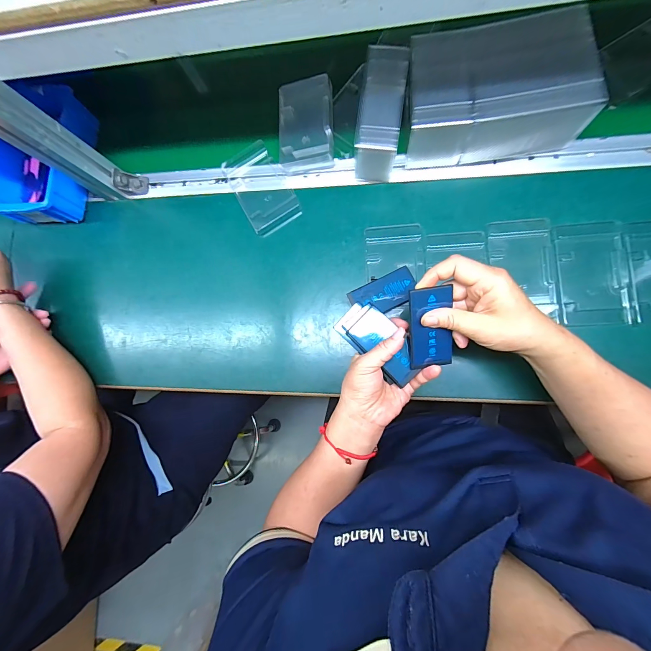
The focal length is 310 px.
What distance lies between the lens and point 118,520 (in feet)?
1.62

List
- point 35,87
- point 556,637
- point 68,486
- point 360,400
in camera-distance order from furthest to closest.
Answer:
point 35,87
point 68,486
point 360,400
point 556,637

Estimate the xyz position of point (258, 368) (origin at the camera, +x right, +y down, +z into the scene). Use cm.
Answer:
(-9.6, 6.2, 44.0)

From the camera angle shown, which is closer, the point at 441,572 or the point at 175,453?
the point at 441,572

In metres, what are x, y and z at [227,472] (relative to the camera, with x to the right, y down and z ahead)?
(-0.334, 0.499, 1.050)

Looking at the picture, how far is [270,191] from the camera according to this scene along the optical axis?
459 millimetres

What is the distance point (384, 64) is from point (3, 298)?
59.1 cm

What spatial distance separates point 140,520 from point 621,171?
89.3cm

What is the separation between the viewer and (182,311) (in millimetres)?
465

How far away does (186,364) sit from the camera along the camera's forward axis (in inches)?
17.97

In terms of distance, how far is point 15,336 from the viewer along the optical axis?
0.42m

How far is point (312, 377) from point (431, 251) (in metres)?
0.23

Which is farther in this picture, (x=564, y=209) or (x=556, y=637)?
(x=564, y=209)

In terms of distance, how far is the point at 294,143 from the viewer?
0.45 m

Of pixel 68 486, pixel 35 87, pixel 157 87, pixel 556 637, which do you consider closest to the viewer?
pixel 556 637

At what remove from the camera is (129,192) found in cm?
49.6

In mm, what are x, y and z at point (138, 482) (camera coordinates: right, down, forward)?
(-328, 276, 543)

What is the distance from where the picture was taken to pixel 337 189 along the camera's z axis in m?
0.45

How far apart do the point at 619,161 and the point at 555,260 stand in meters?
0.17

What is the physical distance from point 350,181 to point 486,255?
0.21m

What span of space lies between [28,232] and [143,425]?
389mm

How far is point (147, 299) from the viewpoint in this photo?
0.47m
